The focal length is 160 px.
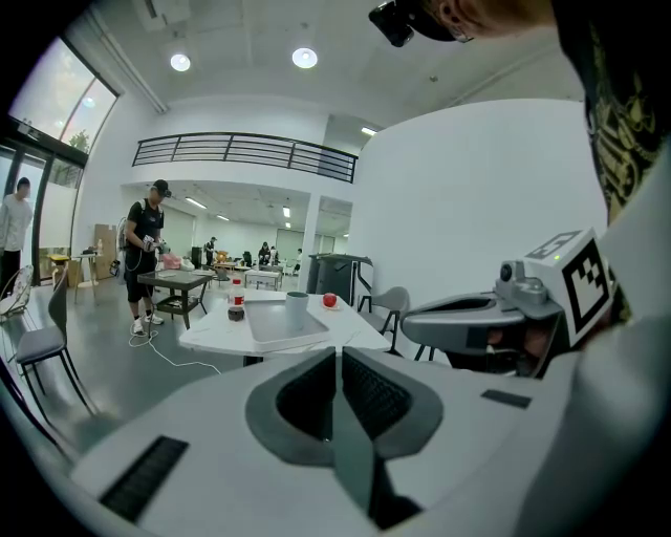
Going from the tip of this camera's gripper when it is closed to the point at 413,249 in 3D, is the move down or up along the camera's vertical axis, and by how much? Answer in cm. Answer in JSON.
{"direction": "up", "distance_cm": 27.4}

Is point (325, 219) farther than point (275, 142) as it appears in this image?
Yes

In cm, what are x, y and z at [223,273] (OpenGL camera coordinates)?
(-374.1, -12.5, -462.3)

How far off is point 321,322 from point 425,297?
1199mm

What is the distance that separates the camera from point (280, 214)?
516.2 cm

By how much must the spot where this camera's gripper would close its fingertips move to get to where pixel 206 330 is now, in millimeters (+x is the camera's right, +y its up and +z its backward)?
(-429, -146, -298)

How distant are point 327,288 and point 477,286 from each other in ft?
4.909

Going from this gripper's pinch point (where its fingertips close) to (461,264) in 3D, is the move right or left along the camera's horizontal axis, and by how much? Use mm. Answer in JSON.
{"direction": "right", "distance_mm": 994}

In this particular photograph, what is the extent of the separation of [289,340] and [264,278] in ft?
10.288

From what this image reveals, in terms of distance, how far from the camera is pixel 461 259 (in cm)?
108.1

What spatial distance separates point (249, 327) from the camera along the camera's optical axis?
0.460 m

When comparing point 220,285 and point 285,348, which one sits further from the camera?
point 220,285

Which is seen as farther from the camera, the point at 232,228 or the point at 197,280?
the point at 232,228

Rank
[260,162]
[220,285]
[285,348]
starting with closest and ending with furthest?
[285,348]
[260,162]
[220,285]

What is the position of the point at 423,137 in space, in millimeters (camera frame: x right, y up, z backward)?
(1073, 1636, -1486)

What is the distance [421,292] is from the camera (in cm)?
143.3

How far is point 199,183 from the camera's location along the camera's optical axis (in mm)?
2712

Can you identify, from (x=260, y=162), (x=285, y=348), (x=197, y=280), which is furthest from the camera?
(x=260, y=162)

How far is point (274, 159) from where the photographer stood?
305.7 cm

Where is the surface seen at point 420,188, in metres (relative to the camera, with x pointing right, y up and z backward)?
(0.946, 0.912, -1.542)

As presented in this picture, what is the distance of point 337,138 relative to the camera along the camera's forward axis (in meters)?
3.544

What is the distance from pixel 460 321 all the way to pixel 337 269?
175.2 cm

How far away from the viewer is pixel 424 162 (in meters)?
1.493

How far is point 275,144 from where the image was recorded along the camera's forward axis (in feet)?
9.862

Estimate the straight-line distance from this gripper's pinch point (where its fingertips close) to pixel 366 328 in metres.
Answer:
0.604

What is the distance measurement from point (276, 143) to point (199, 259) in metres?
5.508

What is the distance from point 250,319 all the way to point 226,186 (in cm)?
398.1
